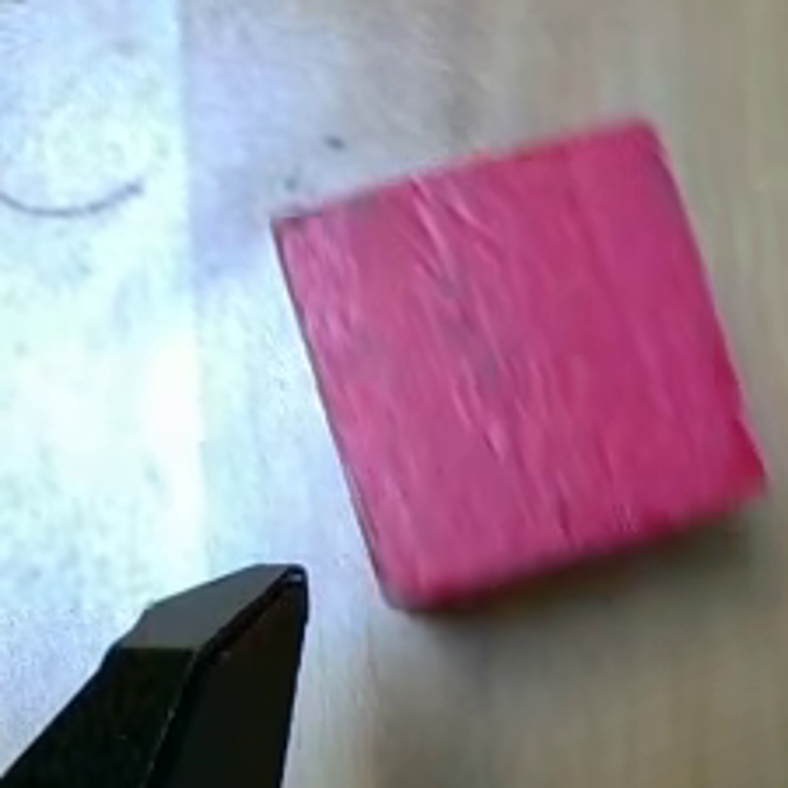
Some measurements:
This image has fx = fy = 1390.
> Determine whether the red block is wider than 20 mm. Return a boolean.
True
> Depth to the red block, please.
137 mm
